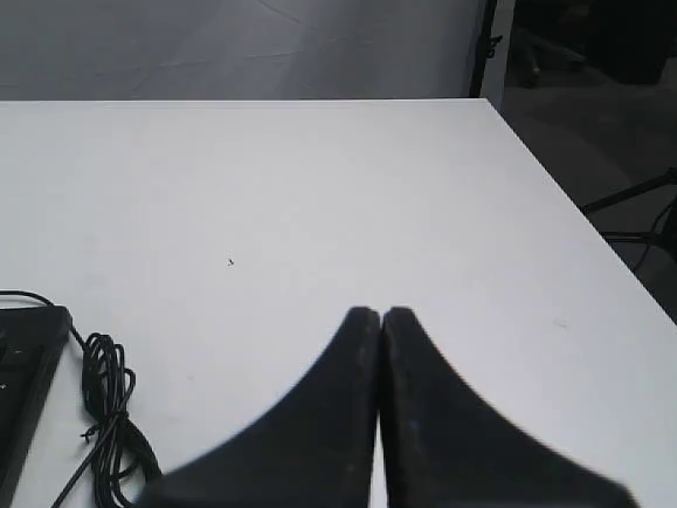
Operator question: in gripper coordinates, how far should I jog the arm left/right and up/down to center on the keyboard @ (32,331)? Aligning the claw with the keyboard @ (32,331) in gripper coordinates takes 0.200 meters left and 0.109 meters down.
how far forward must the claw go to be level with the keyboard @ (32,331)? The keyboard @ (32,331) lies ahead of the gripper tips, along the gripper axis, by 0.199 meters.
